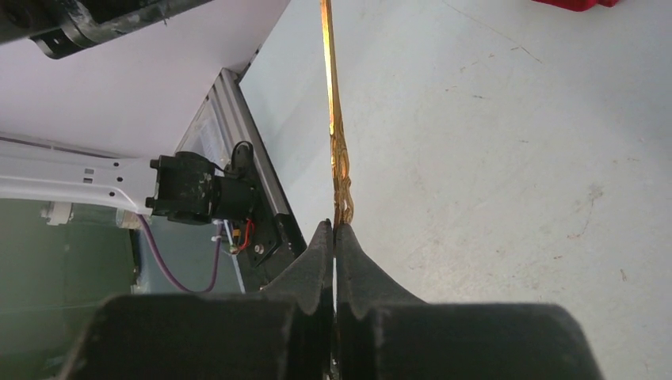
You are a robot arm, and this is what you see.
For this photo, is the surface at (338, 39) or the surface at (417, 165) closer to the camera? The surface at (417, 165).
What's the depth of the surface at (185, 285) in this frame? 25.9 inches.
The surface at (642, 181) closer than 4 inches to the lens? No.
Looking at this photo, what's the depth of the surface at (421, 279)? 12.6 inches.
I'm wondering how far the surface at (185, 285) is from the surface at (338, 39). 20.7 inches.
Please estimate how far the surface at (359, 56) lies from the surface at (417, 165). 6.7 inches.
